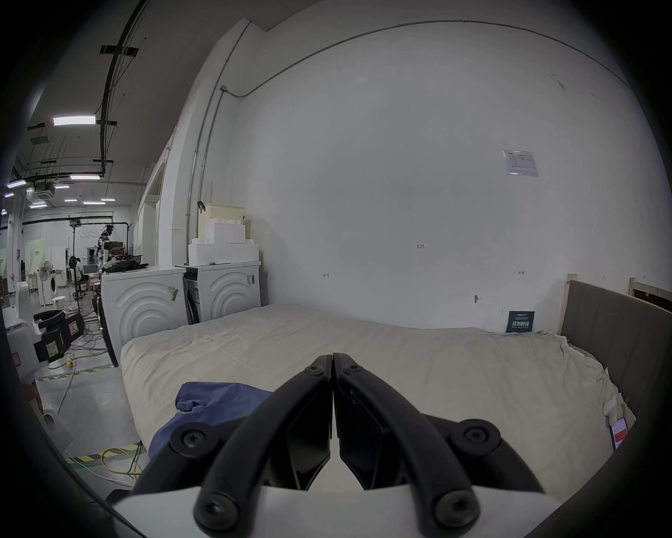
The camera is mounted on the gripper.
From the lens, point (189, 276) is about 1.14 m away.
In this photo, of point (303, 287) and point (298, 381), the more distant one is point (303, 287).
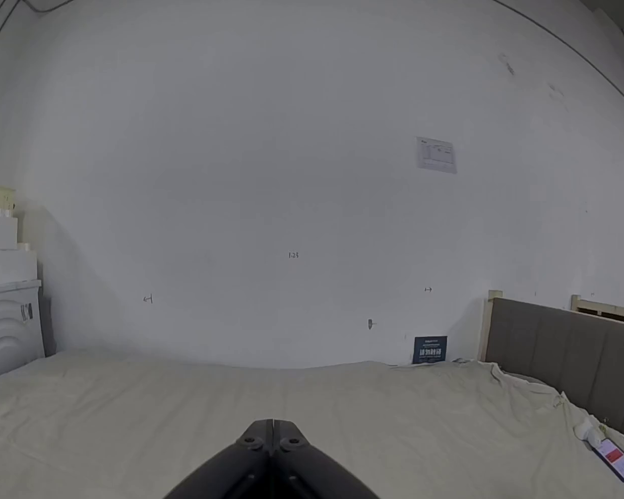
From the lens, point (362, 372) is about 1.04 m away.
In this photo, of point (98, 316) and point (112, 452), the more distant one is point (98, 316).
